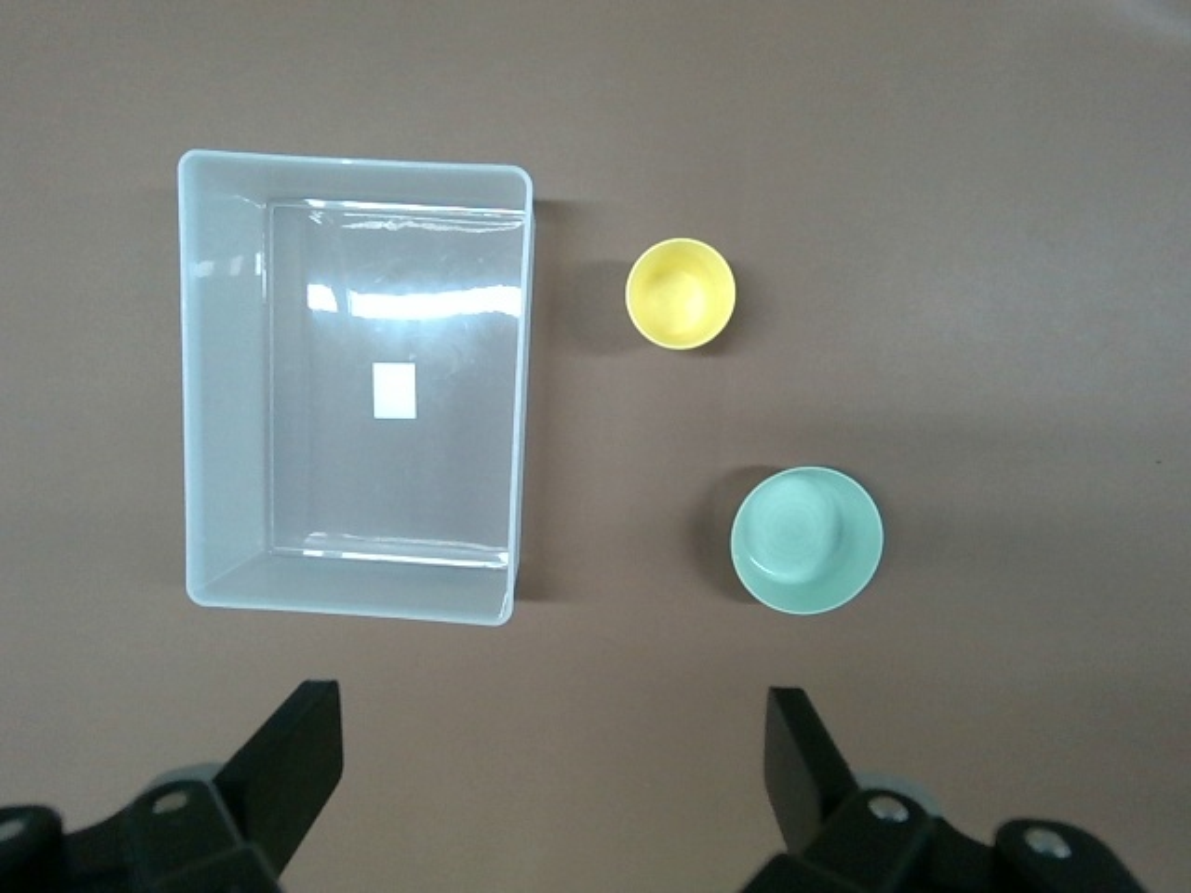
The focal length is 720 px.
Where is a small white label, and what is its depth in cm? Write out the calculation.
Location: (395, 382)
Edges: (394, 363), (394, 417)
Span in the image = 417 - 363 = 54 px
True span: about 4.5 cm
Depth = focal length * true span / span in the image = 720 * 4.5 / 54 = 60.0 cm
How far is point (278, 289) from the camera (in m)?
0.593
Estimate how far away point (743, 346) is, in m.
0.591
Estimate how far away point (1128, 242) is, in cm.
57.2
